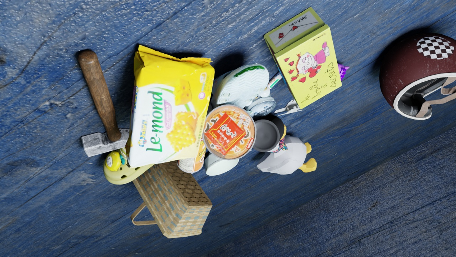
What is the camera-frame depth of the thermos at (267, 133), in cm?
94.8
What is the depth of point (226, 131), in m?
0.717
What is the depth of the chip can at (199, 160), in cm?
83.8
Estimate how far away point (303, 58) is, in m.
0.705
